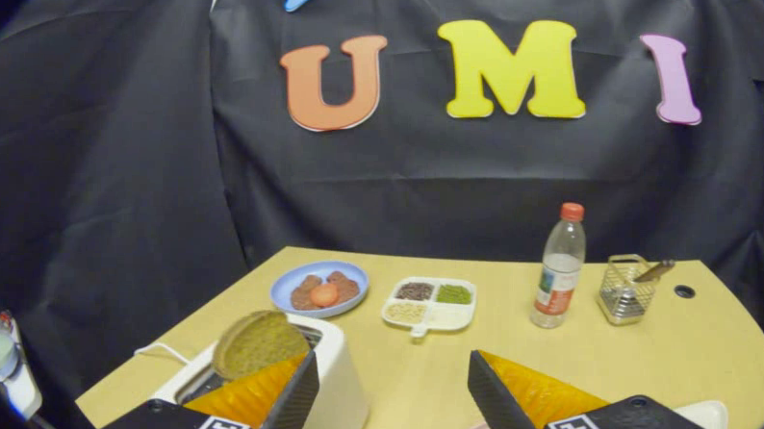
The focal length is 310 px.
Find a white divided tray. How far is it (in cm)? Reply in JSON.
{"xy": [446, 316], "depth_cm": 49.6}
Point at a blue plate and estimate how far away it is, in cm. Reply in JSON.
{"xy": [322, 268], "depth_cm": 66.5}
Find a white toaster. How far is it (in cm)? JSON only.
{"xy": [340, 408], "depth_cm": 22.8}
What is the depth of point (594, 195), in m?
0.69
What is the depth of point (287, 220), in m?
0.90
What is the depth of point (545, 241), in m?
0.76
